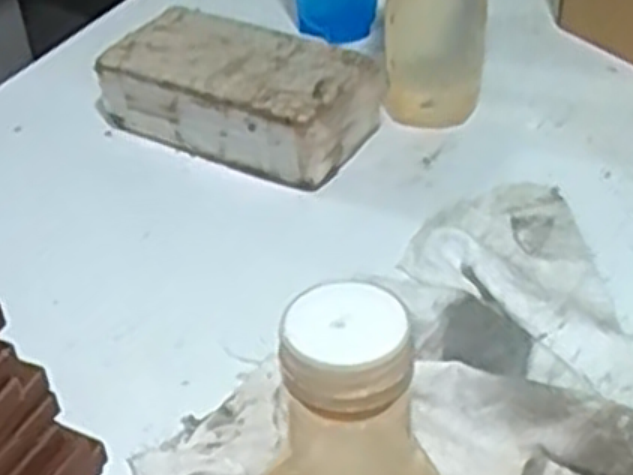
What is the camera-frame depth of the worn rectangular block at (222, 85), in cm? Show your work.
Edge pixels: (100, 56), (374, 131)
Actual size across the line of sight ≈ 22.2 cm
Size in pixels = √((374 - 100)² + (131 - 56)²) = 284 px
Focal length ≈ 1000 px
Depth = focal length × actual size / size in pixels = 1000 × 22.2 / 284 = 78.2 cm
